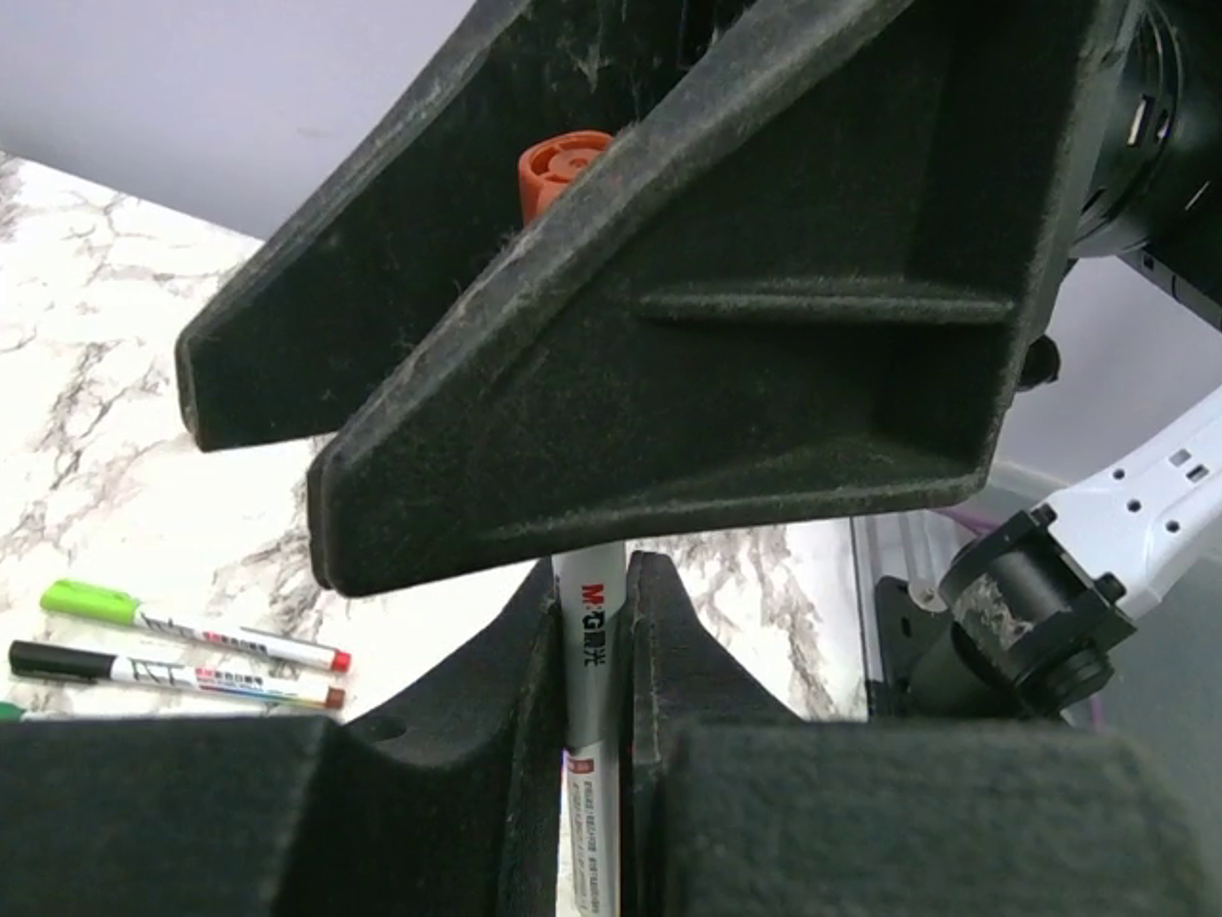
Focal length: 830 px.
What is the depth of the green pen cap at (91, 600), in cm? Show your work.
Physical size ≈ 3.9 cm
Opposite edges: (45, 592), (133, 609)
Apparent size = √((133 - 45)² + (609 - 592)²) = 90 px
Depth = focal length · physical size / apparent size = 830 · 3.9 / 90 = 36.0 cm
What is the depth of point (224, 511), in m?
0.45
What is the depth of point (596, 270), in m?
0.07
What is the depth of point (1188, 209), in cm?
19.2
